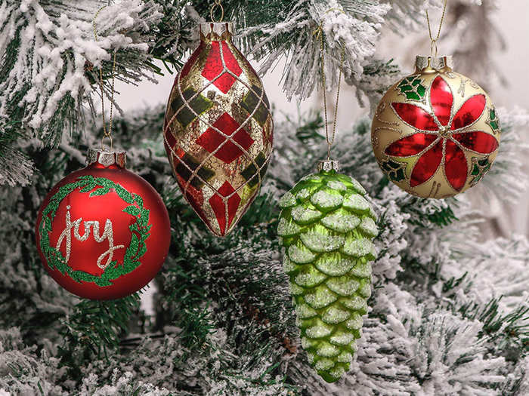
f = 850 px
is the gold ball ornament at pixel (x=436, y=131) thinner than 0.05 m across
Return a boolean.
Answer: false
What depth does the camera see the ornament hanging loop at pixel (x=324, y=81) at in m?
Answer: about 0.496 m
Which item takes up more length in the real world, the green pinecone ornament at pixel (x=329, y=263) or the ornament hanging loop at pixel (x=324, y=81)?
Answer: the green pinecone ornament
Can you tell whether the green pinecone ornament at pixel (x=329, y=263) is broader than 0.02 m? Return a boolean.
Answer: true
